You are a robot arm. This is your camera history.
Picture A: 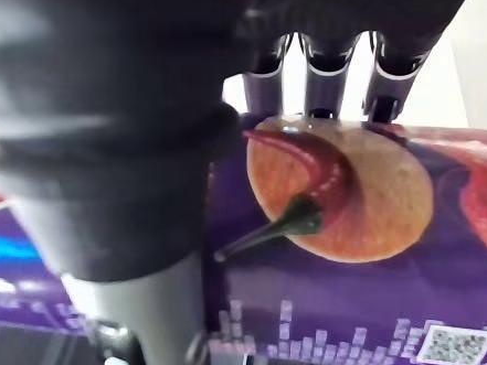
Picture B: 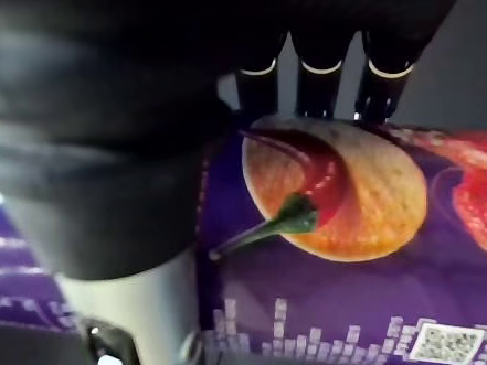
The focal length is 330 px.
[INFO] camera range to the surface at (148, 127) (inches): 2.0
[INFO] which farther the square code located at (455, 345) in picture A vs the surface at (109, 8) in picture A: square code located at (455, 345) in picture A
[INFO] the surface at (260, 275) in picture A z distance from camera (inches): 3.2
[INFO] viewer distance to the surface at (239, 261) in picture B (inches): 3.1
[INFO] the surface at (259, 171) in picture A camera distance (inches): 3.6
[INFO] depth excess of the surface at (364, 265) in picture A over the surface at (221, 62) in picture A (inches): 1.1
